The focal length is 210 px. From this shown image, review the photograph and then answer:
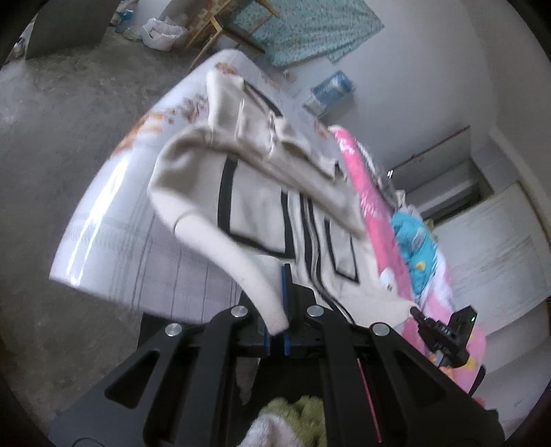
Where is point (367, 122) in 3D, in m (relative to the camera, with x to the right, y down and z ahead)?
(1.061, -1.124, 2.111)

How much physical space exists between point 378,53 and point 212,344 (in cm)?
241.0

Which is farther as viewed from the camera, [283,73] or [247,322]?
[283,73]

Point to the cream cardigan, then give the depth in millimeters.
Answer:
(262, 206), 284 millimeters

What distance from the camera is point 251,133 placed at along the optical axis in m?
0.315

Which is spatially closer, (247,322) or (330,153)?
(247,322)

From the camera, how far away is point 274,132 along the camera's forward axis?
1.221 feet

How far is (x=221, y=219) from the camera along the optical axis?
0.727 feet

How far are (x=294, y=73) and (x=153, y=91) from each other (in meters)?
1.449

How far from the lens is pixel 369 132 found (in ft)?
7.306

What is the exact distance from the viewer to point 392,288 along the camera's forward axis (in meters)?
0.526

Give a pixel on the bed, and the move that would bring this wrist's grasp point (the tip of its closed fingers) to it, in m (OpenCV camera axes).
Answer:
(103, 206), offset (-0.152, -0.045, 0.009)

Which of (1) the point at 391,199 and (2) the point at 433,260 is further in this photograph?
(1) the point at 391,199

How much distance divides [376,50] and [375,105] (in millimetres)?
661

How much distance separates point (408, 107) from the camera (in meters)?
1.857

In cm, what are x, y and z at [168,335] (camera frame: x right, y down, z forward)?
(-4.1, 4.4, 6.4)

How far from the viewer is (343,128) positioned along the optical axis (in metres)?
2.205

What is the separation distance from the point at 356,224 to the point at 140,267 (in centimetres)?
48.2

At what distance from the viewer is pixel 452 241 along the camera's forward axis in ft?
6.872
